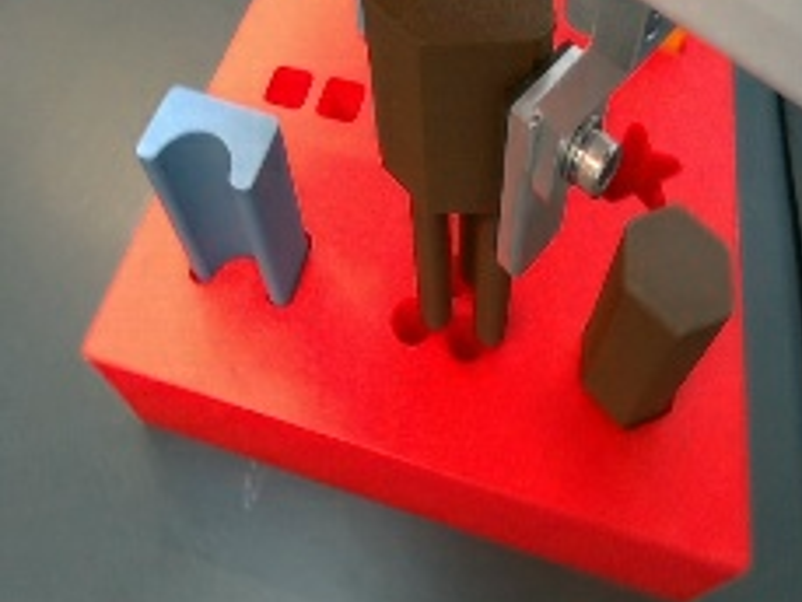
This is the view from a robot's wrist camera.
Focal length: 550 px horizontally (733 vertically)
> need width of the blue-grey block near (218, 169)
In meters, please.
0.042 meters
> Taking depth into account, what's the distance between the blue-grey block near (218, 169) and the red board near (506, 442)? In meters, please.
0.116 meters
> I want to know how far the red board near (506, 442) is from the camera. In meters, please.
0.182 meters
